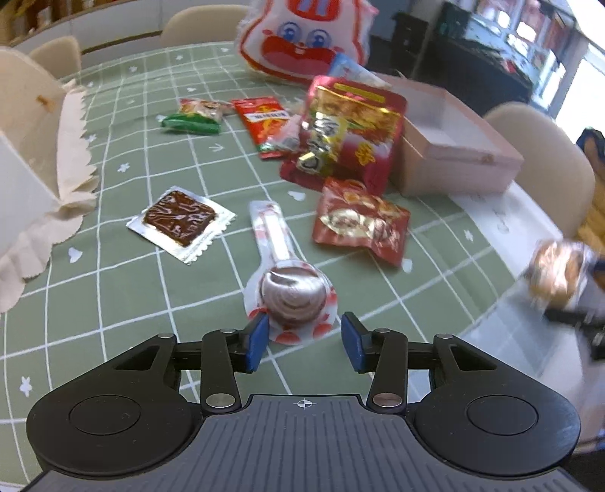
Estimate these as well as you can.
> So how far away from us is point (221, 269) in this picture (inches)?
roughly 7 inches
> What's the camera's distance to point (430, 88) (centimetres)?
roughly 38 centimetres
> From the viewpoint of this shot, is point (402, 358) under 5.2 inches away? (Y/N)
Y
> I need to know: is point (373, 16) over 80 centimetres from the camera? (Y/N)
N
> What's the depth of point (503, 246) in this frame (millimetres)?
roughly 259 millimetres
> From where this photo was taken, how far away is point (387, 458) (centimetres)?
roughly 4 centimetres
